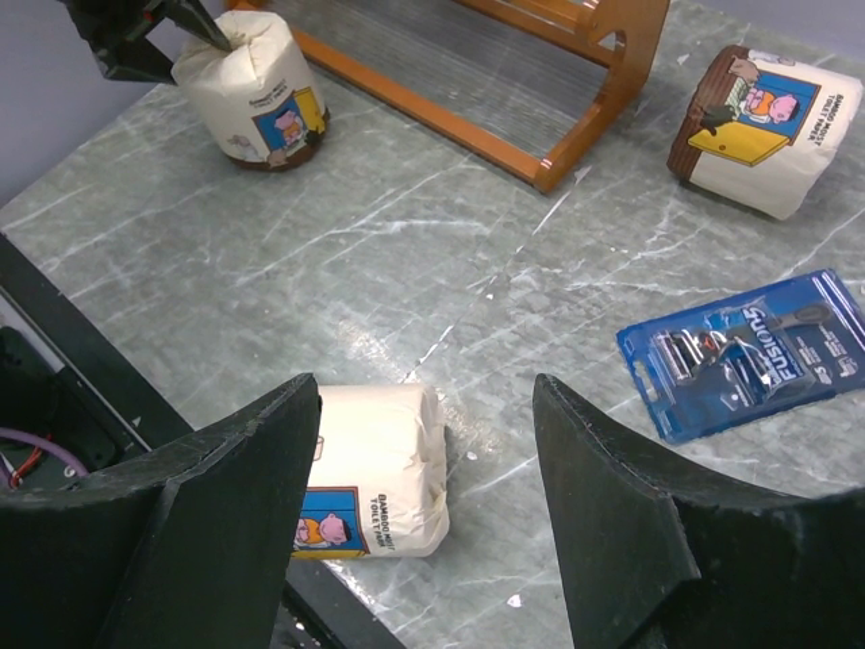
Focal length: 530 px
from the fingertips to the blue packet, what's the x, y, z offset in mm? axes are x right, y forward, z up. (230, 271, -16)
